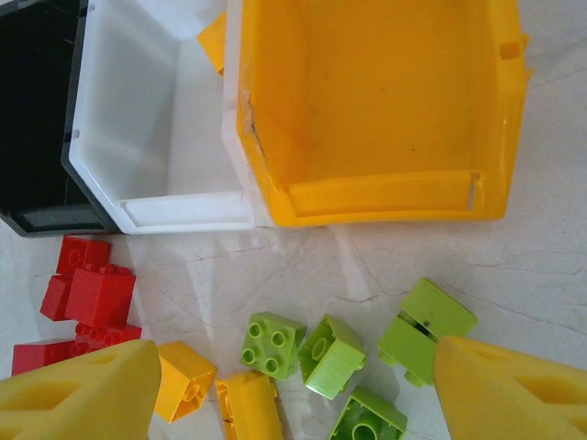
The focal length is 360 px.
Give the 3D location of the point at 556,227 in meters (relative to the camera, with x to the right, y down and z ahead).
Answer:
(0.139, 0.003, 0.186)

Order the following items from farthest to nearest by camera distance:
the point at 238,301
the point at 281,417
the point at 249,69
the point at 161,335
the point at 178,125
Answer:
the point at 178,125, the point at 161,335, the point at 238,301, the point at 281,417, the point at 249,69

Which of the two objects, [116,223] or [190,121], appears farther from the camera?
[190,121]

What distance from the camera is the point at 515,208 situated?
19.5 centimetres

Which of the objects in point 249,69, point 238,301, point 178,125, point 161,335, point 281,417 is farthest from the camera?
point 178,125

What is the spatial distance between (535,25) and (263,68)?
15.9 cm

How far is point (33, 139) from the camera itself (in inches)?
12.28

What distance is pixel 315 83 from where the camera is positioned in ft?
0.811

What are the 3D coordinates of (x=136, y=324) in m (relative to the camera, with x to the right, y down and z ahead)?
(-0.121, 0.081, 0.284)

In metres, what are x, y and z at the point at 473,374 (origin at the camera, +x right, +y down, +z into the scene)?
(0.038, 0.032, 0.074)

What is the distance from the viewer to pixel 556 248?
185mm

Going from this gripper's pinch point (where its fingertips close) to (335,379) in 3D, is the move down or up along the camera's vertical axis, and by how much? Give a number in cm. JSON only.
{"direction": "down", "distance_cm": 4.8}

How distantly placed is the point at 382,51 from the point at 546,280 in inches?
6.52

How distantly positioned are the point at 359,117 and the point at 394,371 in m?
0.156

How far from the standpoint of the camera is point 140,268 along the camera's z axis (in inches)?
11.44

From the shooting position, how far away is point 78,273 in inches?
10.75

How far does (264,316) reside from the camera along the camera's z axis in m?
0.226

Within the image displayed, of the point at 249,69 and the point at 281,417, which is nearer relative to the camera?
the point at 249,69

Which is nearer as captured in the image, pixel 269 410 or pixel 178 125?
pixel 269 410

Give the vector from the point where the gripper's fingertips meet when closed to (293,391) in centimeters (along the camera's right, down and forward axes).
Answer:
(0.1, 7.3, 13.4)

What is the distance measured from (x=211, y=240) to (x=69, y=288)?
12.2cm

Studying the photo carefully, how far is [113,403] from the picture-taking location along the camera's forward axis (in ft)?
0.233

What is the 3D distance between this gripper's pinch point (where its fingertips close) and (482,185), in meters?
0.119

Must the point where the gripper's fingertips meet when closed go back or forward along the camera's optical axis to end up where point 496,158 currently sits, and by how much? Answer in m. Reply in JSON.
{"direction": "forward", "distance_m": 0.056}

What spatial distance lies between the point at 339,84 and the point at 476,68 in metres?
0.090

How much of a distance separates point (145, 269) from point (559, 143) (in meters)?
0.289

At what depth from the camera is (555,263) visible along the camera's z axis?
184 mm
